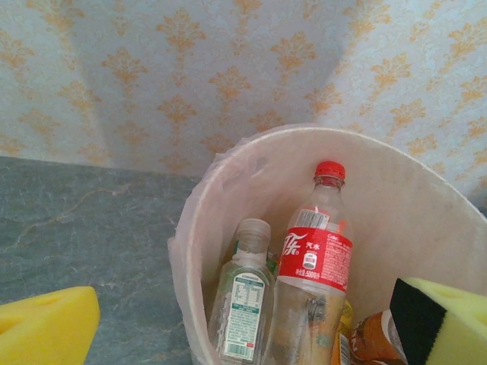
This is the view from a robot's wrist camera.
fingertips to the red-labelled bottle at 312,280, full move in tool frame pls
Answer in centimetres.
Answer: right by 5.7 centimetres / down by 10.7 centimetres / forward by 11.8 centimetres
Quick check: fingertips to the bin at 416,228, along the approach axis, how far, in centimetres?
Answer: 19.0 centimetres
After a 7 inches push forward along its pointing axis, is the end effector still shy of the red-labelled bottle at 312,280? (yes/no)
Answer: no
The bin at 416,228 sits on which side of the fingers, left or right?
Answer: right
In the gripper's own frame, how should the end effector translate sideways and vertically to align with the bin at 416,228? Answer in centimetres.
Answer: right by 17.9 centimetres / down by 10.4 centimetres
